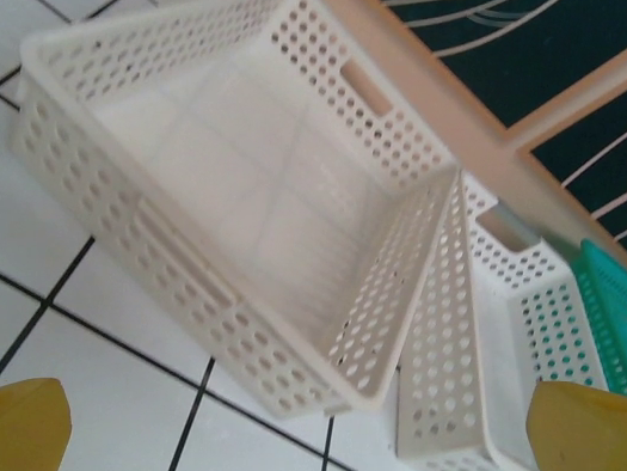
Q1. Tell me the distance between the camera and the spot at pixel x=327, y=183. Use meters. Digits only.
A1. 0.46

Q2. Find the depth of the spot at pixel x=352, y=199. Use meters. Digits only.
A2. 0.48

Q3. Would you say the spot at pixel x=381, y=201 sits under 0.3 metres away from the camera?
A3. no

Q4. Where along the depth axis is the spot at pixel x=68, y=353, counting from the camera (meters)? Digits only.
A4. 0.24

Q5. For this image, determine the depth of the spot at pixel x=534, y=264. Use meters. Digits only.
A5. 0.56

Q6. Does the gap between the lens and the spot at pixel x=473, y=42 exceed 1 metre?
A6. no

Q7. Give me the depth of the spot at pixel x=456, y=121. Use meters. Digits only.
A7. 0.57

